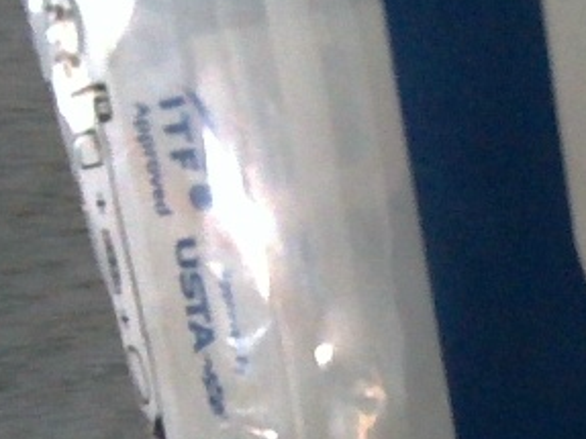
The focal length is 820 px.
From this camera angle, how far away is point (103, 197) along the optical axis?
68mm

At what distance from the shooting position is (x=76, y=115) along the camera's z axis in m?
0.069

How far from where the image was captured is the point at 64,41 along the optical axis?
6.7 centimetres

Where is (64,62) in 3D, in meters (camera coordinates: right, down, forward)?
(-0.018, -0.012, 0.068)

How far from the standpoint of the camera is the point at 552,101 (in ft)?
0.176

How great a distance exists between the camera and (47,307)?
0.231 m

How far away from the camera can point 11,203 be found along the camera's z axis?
0.238 meters

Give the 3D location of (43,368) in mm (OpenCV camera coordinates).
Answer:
(-65, 40, 230)

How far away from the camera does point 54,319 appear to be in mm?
230

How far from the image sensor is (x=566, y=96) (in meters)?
0.054

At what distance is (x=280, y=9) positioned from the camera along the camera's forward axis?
0.055 meters

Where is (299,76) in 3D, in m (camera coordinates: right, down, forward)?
(0.001, -0.010, 0.056)
